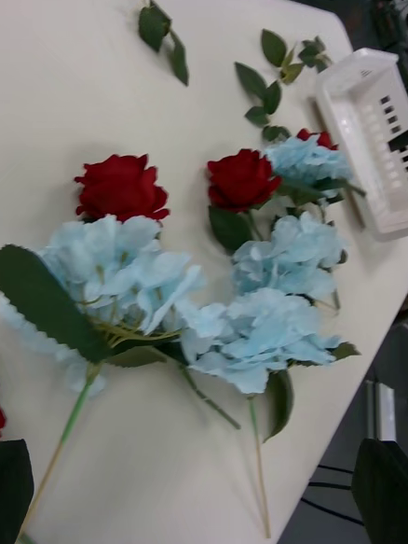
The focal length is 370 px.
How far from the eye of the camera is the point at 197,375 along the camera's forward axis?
1.293ft

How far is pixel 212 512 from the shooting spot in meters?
0.370

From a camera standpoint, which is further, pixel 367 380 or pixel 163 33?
pixel 367 380

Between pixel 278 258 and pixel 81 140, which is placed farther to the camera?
pixel 278 258

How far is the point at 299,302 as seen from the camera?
1.157ft

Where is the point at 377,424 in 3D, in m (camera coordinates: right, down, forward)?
(0.974, 0.853, 2.062)

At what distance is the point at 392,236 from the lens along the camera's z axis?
2.427ft

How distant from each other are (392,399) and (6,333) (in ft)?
7.893

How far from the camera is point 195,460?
36.9cm

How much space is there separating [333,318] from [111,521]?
455mm

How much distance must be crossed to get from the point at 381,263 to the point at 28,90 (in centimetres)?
76.2

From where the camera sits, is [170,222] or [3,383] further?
[170,222]

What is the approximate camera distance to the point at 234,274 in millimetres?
466

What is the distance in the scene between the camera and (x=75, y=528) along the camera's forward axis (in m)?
0.279

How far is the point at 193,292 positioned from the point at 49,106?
23.7 centimetres

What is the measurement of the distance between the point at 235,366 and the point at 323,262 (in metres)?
0.203

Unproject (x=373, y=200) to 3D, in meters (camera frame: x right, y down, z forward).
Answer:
(0.398, -0.169, 0.867)

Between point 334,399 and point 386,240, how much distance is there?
356 mm

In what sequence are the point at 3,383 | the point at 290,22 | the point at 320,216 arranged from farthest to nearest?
the point at 290,22 → the point at 320,216 → the point at 3,383

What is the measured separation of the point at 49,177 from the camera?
0.326 m

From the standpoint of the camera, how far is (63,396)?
294 millimetres

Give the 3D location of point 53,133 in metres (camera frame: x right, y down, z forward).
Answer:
(-0.141, -0.130, 0.337)

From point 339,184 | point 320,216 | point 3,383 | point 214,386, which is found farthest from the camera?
point 320,216
